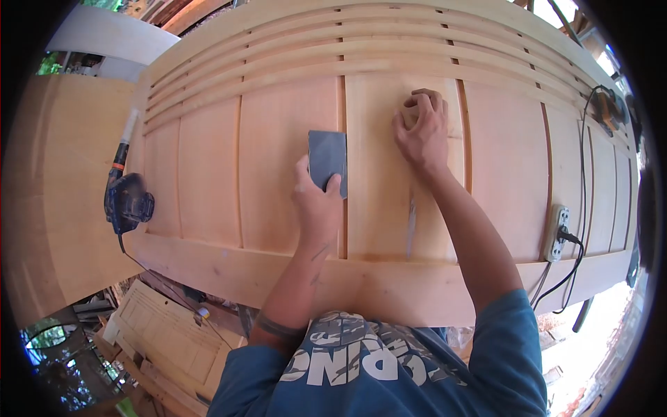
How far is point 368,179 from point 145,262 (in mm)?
765

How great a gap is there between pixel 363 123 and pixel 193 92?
44.5 cm

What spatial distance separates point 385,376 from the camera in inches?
6.88

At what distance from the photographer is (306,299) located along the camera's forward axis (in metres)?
0.302

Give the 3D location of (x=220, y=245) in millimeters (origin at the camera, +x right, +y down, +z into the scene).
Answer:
(-240, 63, 432)

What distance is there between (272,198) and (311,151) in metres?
0.125

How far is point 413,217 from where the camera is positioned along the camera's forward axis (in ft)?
1.108

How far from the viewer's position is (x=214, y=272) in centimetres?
44.7

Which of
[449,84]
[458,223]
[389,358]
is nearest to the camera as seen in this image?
[389,358]

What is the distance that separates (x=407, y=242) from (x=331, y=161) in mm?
185

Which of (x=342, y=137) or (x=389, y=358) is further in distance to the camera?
(x=342, y=137)

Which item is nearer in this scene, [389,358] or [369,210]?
[389,358]

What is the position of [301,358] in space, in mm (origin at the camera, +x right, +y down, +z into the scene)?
(-32, 174, 219)

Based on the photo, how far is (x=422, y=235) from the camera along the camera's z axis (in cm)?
33.6

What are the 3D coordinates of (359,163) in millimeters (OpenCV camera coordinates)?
(52, -89, 344)

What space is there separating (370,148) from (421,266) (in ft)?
0.715

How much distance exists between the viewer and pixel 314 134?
1.050 feet

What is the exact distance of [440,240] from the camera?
327 mm

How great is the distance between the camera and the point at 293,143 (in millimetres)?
366

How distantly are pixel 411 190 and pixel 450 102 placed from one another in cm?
17.6

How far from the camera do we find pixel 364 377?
0.176 metres

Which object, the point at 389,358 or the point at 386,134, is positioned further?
the point at 386,134

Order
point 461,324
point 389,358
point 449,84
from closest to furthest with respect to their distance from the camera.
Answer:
point 389,358
point 449,84
point 461,324
